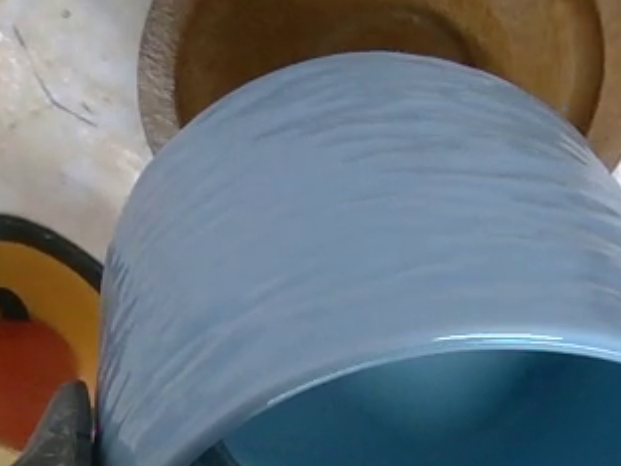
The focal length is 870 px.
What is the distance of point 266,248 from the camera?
0.107 metres

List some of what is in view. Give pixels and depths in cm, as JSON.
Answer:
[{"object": "large light blue mug", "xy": [435, 252], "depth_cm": 10.0}]

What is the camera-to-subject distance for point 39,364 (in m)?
0.235

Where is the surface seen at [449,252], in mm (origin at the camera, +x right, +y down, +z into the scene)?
(15, 2, 100)

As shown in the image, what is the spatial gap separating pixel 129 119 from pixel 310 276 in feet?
0.415

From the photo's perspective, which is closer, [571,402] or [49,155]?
[571,402]

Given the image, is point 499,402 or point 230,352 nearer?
point 230,352

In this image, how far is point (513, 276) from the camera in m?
0.098

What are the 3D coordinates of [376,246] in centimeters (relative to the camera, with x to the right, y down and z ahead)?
(0.7, 0.2, 10.2)

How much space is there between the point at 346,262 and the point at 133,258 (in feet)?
0.129

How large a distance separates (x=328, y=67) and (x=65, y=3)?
0.086 m

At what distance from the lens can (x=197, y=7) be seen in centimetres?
18.6

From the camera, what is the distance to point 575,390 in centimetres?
16.1

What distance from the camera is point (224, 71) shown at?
0.197 meters

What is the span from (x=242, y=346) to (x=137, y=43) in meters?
0.124

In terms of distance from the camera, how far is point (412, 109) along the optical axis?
126mm

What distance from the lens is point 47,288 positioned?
245mm

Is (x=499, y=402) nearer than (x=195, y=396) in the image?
No
